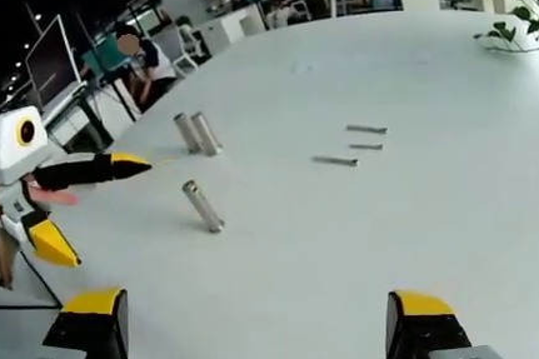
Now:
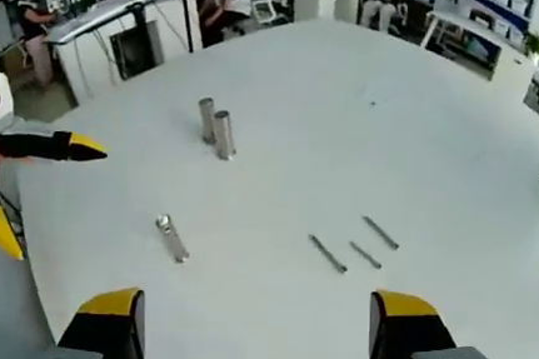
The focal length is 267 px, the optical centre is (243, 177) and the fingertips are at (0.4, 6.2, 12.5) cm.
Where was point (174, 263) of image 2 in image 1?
[211, 234]
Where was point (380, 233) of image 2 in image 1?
[367, 129]
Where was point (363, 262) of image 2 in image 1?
[366, 151]
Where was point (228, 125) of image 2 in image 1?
[205, 122]
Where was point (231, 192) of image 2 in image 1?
[233, 167]
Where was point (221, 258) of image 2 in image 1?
[252, 208]
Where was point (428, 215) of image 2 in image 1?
[397, 103]
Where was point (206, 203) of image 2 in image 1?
[217, 184]
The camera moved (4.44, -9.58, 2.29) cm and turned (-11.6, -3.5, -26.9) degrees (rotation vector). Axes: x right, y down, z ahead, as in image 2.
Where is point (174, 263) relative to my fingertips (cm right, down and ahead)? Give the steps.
Same point in image 1: (211, 234)
Lens distortion: small
Without the rotation = (211, 234) rotated by (11.6, 3.5, 26.9) degrees = (218, 164)
Shift in y = 164 - 263 = -99 px
Pixels from centre = 164 - 177 = -13 px
Depth = (focal length · move down - pixels from centre · move ahead) / shift = (267 · (-9.58) - (-13) · 2.29) / (-99) = (-2557.86 - (-29.77)) / (-99) = -2528.09 / (-99) = 25.5 cm
Right of the camera ≈ -7.0 cm
Down from the camera ≈ 8.8 cm
From the fingertips = (right, down, depth) - fingertips = (-7.0, 8.8, 25.5) - (0.4, 6.2, 12.5) = (-7.4, 2.6, 13.0) cm
Would the fingertips close on that exact spot? no
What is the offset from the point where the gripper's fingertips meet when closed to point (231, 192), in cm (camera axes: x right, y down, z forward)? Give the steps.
Same point in image 1: (233, 167)
Lens distortion: small
Without the rotation = (233, 167) rotated by (11.6, 3.5, 26.9) degrees = (267, 114)
Shift in y = 114 - 192 = -78 px
Pixels from centre = 114 - 177 = -63 px
Depth = (focal length · move down - pixels from centre · move ahead) / shift = (267 · (-9.58) - (-63) · 2.29) / (-78) = (-2557.86 - (-144.27)) / (-78) = -2413.59 / (-78) = 30.9 cm
Right of the camera = (x - centre x) · depth / focal length = (231 - 243) · 30.9 / 267 = -1.4 cm
Down from the camera = (y - centre y) · depth / focal length = (192 - 177) · 30.9 / 267 = 1.7 cm
From the fingertips = (right, down, depth) - fingertips = (-1.4, 1.7, 30.9) - (0.4, 6.2, 12.5) = (-1.8, -4.5, 18.4) cm
Would the fingertips close on that exact spot? no
